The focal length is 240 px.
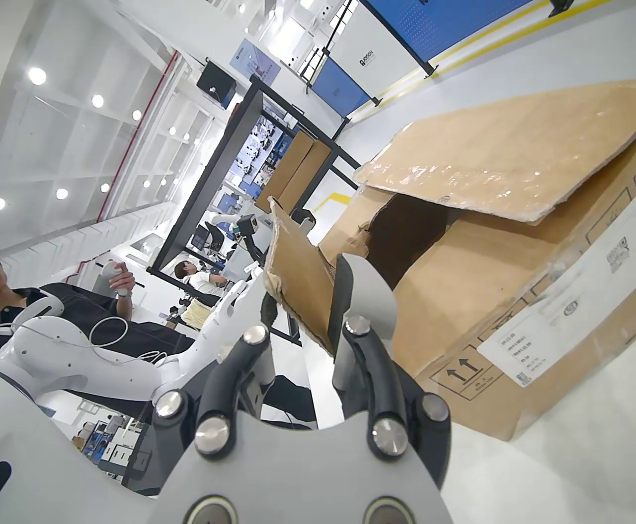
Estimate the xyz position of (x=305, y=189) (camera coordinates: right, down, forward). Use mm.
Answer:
(-36, -241, 840)

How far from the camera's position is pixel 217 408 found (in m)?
0.06

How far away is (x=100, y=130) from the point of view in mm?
3658

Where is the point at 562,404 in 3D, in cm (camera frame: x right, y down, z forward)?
(21.1, 12.4, 18.9)

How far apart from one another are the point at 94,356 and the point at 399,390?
59.5cm

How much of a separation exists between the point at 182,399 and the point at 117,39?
5.30 m

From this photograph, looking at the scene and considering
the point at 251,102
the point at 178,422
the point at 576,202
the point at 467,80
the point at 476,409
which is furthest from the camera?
the point at 467,80

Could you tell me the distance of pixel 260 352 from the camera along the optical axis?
3.06 inches

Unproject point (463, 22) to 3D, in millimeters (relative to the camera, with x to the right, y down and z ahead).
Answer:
(1251, -2004, 1843)

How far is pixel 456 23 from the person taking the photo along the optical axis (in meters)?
1.88

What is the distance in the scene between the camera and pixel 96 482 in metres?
0.32

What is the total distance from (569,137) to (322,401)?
0.49m

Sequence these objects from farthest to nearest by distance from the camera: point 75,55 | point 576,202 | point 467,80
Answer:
point 75,55 → point 467,80 → point 576,202

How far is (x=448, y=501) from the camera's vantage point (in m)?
0.22

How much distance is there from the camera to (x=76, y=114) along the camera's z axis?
3.13 meters

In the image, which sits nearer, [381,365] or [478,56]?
[381,365]

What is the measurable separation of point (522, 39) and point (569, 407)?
2414mm

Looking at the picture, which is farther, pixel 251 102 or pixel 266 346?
pixel 251 102

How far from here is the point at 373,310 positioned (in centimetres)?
9.6

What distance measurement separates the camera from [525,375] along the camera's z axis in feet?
0.54

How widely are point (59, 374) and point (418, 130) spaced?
695 mm

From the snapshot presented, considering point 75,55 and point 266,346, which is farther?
point 75,55

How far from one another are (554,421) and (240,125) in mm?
951
